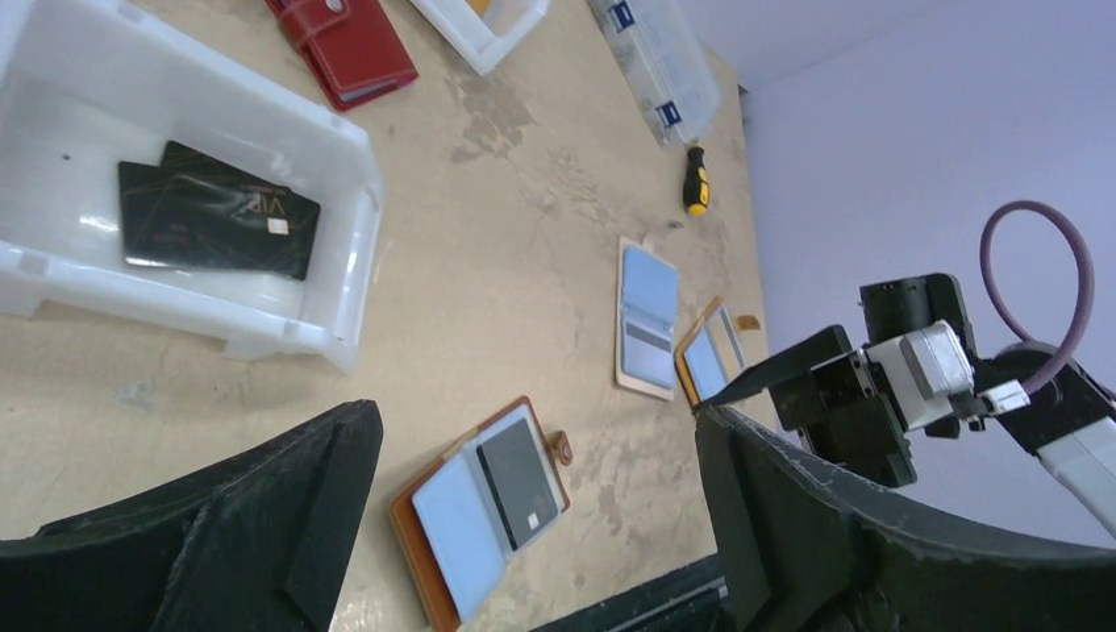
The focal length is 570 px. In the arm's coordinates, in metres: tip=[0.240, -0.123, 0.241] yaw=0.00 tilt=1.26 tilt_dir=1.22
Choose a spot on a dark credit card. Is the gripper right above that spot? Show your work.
Dark credit card: pixel (227, 224)
Going straight down, the gripper lands at: (230, 443)
Gap right in the picture ≈ -0.022 m
Gap up in the picture ≈ 0.117 m
Picture right, in the arm's axes = (cos(yaw), sin(yaw)) = (cos(0.00), sin(0.00)) = (1.000, 0.000)
Picture up, in the arm's axes = (-sin(yaw), cos(yaw)) = (0.000, 1.000)
Move = gap right × picture right + gap up × picture up = -0.022 × (1.000, 0.000) + 0.117 × (0.000, 1.000) = (-0.022, 0.117) m
Goal = tip + move = (0.240, -0.123) + (-0.022, 0.117) = (0.218, -0.006) m
Length of the move = √((-0.022)² + 0.117²) = 0.119 m
Lined up (within 0.02 m)? 0.119 ≥ 0.02, so no
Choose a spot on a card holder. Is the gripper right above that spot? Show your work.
Card holder: pixel (338, 32)
Going straight down, the gripper lands at: (230, 443)
Gap right in the picture ≈ 0.017 m
Gap up in the picture ≈ 0.260 m
Picture right, in the arm's axes = (cos(yaw), sin(yaw)) = (cos(0.00), sin(0.00)) = (1.000, 0.000)
Picture up, in the arm's axes = (-sin(yaw), cos(yaw)) = (0.000, 1.000)
Move = gap right × picture right + gap up × picture up = 0.017 × (1.000, 0.000) + 0.260 × (0.000, 1.000) = (0.017, 0.260) m
Goal = tip + move = (0.240, -0.123) + (0.017, 0.260) = (0.257, 0.137) m
Length of the move = √(0.017² + 0.260²) = 0.261 m
Lined up (within 0.02 m)? 0.261 ≥ 0.02, so no
